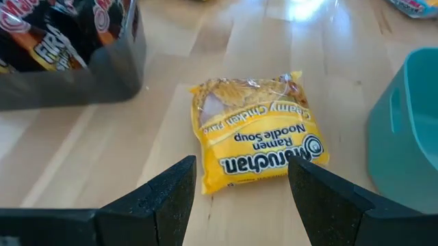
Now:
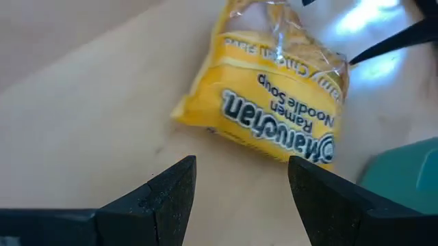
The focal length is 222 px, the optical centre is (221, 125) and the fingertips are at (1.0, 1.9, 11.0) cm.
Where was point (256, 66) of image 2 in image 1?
[230, 132]
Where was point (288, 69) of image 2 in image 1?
[252, 116]
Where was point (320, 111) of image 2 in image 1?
[290, 126]
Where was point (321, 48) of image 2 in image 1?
[266, 83]
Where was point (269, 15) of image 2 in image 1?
[219, 97]
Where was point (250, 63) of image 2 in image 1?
[225, 134]
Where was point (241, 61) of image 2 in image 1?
[219, 137]
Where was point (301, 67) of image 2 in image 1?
[259, 108]
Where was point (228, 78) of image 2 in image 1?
[217, 152]
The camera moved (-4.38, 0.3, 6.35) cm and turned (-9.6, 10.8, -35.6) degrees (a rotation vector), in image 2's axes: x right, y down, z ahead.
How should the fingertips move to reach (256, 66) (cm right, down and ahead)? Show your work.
Same point in image 1: (230, 132)
Lens distortion: small
Corrected for the turn = (230, 132) rotated by (9.6, -10.8, 35.6) degrees = (196, 88)
Disparity in x = 196 - 256 = -60 px
Pixels from centre = 196 - 221 = -25 px
Depth = (focal length * move right - pixels from centre * move ahead) / disparity = (222 * (-4.38) - (-25) * 6.35) / (-60) = (-972.36 - (-158.75)) / (-60) = -813.61 / (-60) = 13.6 cm
Right of the camera = (x - centre x) * depth / focal length = (256 - 221) * 13.6 / 222 = 2.1 cm
Down from the camera = (y - centre y) * depth / focal length = (66 - 125) * 13.6 / 222 = -3.6 cm
From the fingertips = (right, down, depth) - fingertips = (2.1, -3.6, 13.6) - (1.0, 1.9, 11.0) = (1.1, -5.5, 2.6) cm
Between the fingers? no
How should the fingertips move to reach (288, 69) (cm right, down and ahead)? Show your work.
Same point in image 1: (252, 116)
Lens distortion: small
Corrected for the turn = (252, 116) rotated by (9.6, -10.8, 35.6) degrees = (223, 88)
Disparity in x = 223 - 288 = -65 px
Pixels from centre = 223 - 221 = 2 px
Depth = (focal length * move right - pixels from centre * move ahead) / disparity = (222 * (-4.38) - 2 * 6.35) / (-65) = (-972.36 - 12.7) / (-65) = -985.06 / (-65) = 15.2 cm
Right of the camera = (x - centre x) * depth / focal length = (288 - 221) * 15.2 / 222 = 4.6 cm
Down from the camera = (y - centre y) * depth / focal length = (69 - 125) * 15.2 / 222 = -3.8 cm
From the fingertips = (right, down, depth) - fingertips = (4.6, -3.8, 15.2) - (1.0, 1.9, 11.0) = (3.6, -5.7, 4.2) cm
Between the fingers? no
